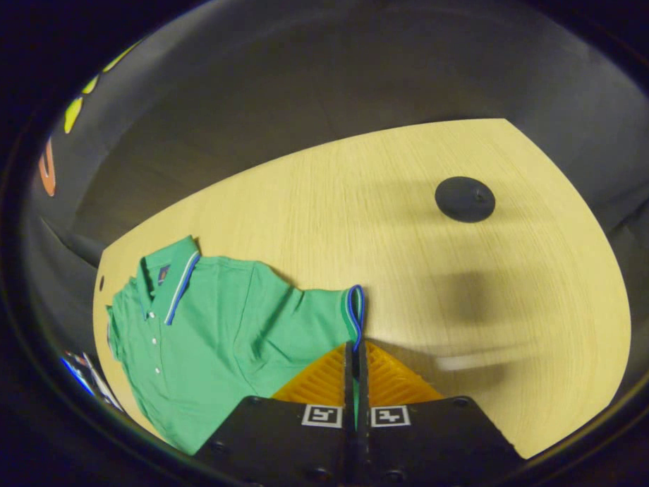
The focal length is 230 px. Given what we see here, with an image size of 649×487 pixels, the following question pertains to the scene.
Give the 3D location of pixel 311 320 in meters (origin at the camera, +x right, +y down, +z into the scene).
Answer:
(-0.012, 0.068, 0.167)

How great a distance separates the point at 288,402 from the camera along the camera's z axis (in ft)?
0.218

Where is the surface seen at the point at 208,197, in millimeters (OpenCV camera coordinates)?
(-183, -79, 314)

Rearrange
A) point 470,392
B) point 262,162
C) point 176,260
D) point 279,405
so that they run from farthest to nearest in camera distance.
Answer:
point 262,162 > point 176,260 > point 470,392 > point 279,405

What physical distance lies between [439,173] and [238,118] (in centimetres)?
23.2

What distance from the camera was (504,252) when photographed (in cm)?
13.6

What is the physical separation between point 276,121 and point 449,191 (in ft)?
0.681

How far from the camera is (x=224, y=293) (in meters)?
0.205

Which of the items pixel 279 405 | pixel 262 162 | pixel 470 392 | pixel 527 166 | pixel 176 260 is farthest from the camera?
pixel 262 162

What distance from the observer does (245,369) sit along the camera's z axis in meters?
0.161

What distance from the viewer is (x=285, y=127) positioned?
0.778 ft

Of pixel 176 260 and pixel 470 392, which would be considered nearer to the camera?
pixel 470 392

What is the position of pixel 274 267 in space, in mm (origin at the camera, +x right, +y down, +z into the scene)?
(-47, 24, 205)

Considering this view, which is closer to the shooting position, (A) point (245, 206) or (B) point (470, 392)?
(B) point (470, 392)

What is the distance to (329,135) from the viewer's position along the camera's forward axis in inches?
10.23

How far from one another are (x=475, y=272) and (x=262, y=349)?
0.185 meters

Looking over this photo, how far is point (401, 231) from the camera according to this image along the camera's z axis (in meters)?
0.177

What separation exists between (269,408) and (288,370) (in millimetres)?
101

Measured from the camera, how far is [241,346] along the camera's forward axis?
171 mm

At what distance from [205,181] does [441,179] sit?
338mm

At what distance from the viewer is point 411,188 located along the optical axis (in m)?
0.194

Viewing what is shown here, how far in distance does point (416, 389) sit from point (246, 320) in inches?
6.02

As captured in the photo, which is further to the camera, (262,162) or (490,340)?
(262,162)
